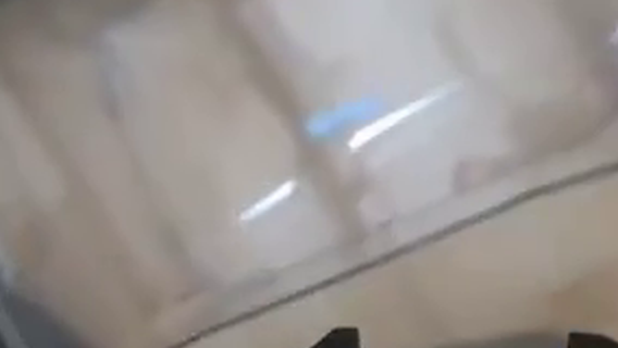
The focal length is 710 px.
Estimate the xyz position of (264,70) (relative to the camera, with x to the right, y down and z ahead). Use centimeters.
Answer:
(-2.0, -4.8, 34.6)

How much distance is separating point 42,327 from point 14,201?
2.72 inches

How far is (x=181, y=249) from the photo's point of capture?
1.198 feet

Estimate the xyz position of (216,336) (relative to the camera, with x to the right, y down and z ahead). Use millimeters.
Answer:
(-46, 83, 361)

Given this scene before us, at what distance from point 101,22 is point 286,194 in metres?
0.13

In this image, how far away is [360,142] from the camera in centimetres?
33.2

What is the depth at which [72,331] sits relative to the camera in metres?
0.39

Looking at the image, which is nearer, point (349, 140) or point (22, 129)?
point (349, 140)

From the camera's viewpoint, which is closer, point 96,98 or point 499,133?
point 499,133

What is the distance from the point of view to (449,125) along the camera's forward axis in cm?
31.7

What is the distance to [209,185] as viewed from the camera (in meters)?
0.36

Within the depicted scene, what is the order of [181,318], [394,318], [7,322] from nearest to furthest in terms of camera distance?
[394,318] → [181,318] → [7,322]

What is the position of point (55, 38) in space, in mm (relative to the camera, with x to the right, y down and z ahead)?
(-126, -67, 383)

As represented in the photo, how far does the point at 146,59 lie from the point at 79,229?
0.313 feet

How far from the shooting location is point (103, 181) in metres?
0.38

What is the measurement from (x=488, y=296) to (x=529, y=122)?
0.08 m

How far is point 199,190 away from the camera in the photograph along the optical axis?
36.0cm

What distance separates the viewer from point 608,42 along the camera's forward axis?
293 millimetres

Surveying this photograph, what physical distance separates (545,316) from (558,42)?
122 millimetres

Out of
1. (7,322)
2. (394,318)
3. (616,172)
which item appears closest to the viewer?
(616,172)

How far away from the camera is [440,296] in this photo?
1.058 feet

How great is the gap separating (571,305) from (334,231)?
116 mm
